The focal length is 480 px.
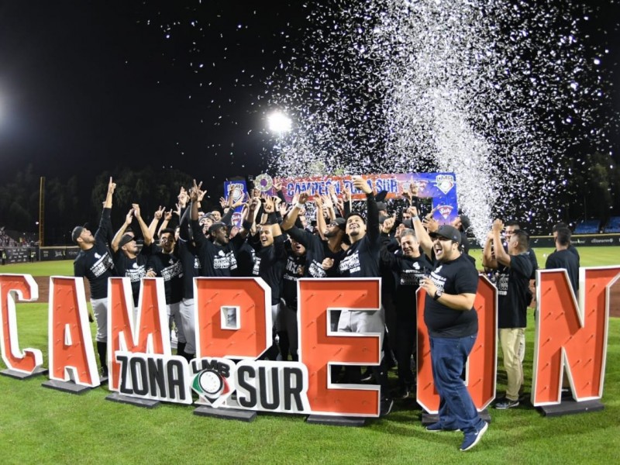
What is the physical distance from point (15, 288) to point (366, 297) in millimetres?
5728

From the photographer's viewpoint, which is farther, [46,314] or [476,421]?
[46,314]

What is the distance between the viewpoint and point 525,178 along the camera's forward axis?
4619cm

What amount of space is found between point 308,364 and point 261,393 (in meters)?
0.68

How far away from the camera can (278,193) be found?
354 inches

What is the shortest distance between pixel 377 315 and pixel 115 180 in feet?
230

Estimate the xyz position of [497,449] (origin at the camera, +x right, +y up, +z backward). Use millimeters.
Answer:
(1856, -2139, -4699)

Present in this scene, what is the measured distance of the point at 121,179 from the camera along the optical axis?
68.9 metres

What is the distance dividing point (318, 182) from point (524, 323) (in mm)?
28203

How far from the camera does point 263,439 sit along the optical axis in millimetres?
5102

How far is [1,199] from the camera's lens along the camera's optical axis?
6588cm

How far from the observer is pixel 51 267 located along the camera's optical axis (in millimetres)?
34562

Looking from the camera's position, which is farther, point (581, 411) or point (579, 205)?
point (579, 205)

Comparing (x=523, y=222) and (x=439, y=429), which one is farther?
(x=523, y=222)

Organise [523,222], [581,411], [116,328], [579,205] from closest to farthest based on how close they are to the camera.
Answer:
[581,411] → [116,328] → [523,222] → [579,205]

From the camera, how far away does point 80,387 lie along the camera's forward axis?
6965 millimetres

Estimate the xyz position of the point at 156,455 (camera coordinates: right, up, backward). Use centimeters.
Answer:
(-154, -224, -478)

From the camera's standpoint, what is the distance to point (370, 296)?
5.49m

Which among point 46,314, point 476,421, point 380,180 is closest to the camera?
point 476,421

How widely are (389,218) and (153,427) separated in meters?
5.06

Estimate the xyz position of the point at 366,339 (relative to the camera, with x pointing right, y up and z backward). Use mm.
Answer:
(657, -1238, -5488)

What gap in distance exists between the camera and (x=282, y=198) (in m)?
8.73

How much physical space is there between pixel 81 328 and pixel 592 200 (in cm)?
6902
